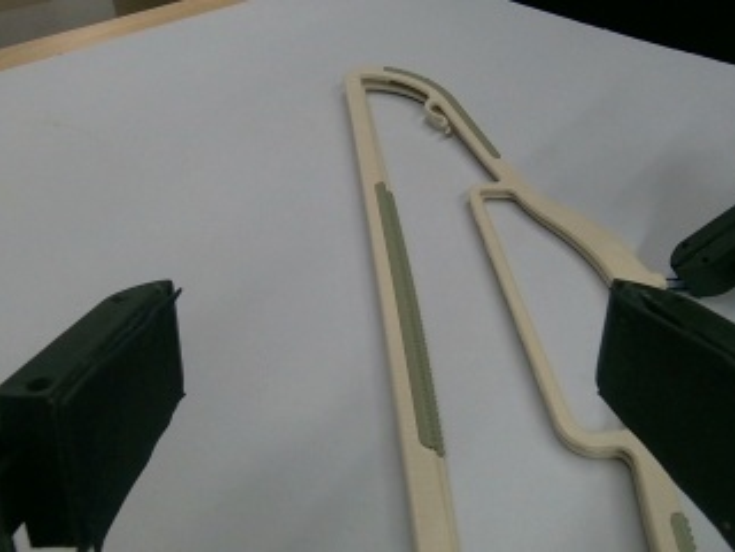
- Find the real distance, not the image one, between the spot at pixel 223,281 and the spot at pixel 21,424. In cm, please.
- 17.0 centimetres.
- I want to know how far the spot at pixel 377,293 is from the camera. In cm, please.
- 22.9 centimetres.
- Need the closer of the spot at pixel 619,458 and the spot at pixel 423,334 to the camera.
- The spot at pixel 619,458.
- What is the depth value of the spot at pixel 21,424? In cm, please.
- 5.9 centimetres.
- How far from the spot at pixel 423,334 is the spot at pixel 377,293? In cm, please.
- 3.0 centimetres.
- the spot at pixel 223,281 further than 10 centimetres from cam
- Yes.
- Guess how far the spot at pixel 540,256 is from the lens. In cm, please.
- 25.5 centimetres.
